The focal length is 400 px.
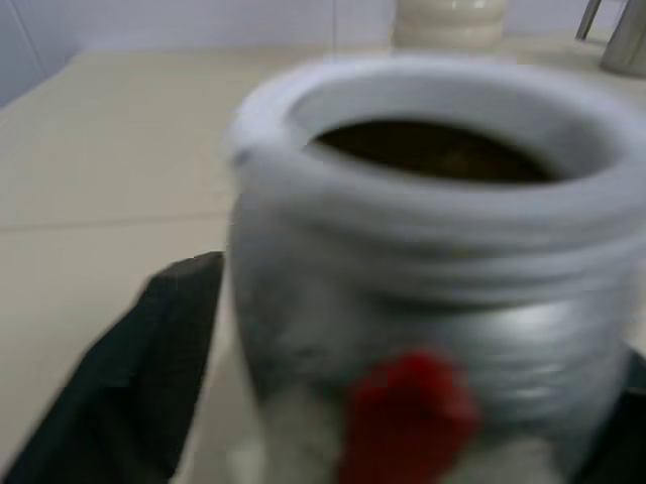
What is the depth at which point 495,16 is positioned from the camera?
0.358m

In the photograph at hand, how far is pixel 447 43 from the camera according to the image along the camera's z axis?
377mm

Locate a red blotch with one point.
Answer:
[405, 408]

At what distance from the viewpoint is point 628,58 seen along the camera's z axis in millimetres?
443

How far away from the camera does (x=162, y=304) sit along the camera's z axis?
67 mm

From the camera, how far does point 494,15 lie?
0.358 meters

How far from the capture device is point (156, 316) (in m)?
0.065

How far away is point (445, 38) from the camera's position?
0.377 m
